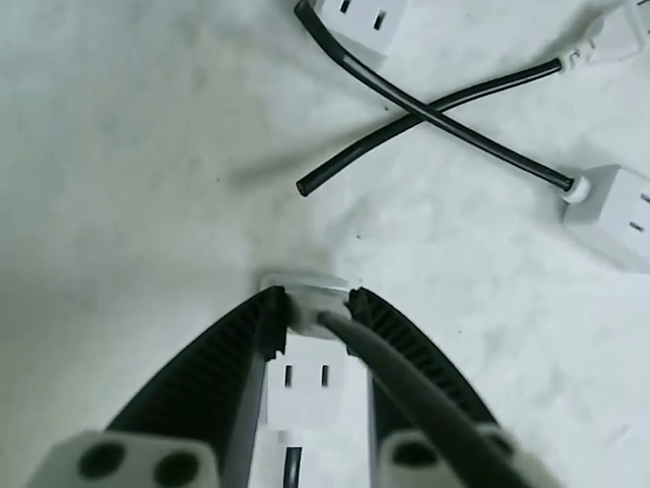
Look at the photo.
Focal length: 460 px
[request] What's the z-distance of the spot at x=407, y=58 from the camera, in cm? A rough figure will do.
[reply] 17
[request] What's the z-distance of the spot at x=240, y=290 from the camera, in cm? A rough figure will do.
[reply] 16
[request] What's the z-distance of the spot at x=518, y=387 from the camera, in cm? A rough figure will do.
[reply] 19
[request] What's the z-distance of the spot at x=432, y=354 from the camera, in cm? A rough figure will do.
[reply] 10
